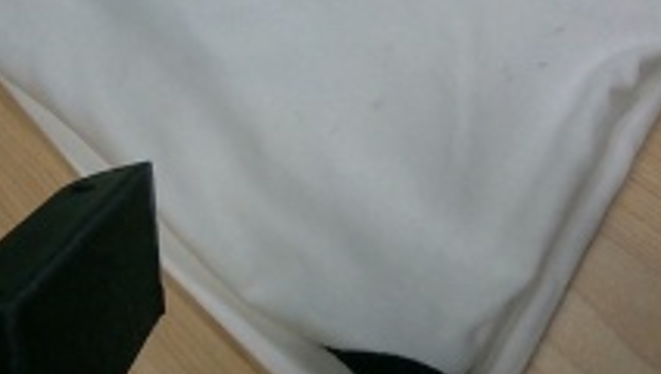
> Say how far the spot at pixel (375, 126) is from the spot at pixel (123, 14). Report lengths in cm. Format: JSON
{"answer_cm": 9.0}
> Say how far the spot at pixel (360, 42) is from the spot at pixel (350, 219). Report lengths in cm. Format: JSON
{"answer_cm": 6.5}
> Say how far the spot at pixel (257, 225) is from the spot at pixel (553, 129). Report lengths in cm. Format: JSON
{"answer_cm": 8.0}
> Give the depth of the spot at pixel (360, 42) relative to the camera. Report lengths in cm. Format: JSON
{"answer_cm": 20.9}
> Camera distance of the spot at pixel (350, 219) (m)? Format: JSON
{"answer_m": 0.172}
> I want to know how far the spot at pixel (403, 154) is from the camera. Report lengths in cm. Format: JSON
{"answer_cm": 18.2}
